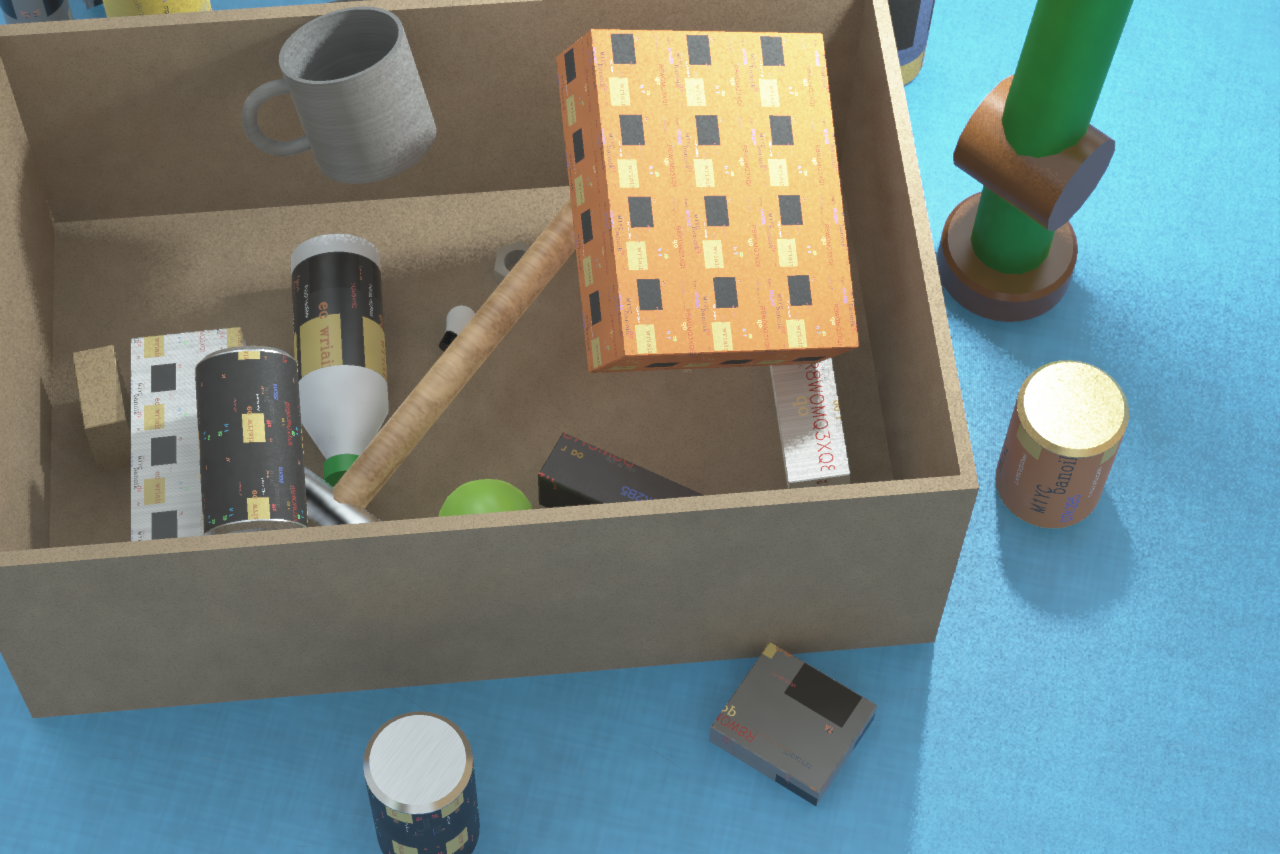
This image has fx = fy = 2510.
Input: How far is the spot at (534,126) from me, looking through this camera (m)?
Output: 1.80m
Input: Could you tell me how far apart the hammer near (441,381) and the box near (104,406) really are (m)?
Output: 0.23m
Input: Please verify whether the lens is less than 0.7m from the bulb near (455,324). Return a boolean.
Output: false
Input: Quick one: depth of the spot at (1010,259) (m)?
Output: 1.78m
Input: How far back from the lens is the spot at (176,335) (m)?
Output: 1.71m
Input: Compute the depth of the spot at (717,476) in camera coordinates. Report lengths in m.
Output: 1.75m
